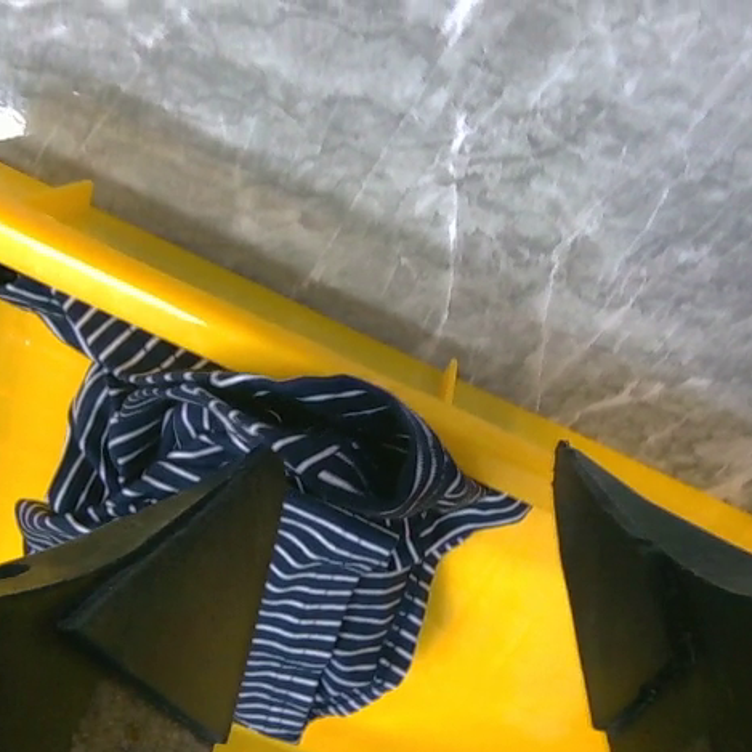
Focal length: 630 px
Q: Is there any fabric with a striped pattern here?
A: Yes, there is a crumpled piece of dark fabric with white stripes.
Q: How far ahead of the fingertips is the spot at 313,513, measured along the gripper's pointing direction in centimeters?
A: about 1.1cm
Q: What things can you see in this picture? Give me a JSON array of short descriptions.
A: ["crumpled cloth item", "yellow container", "two dark gripper fingers", "grey veined surface"]
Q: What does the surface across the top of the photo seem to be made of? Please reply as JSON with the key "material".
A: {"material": "grey marble or a marble-look material"}
Q: Within 3cm, is the end effector aimed at the spot at 313,513? True or false?
A: false
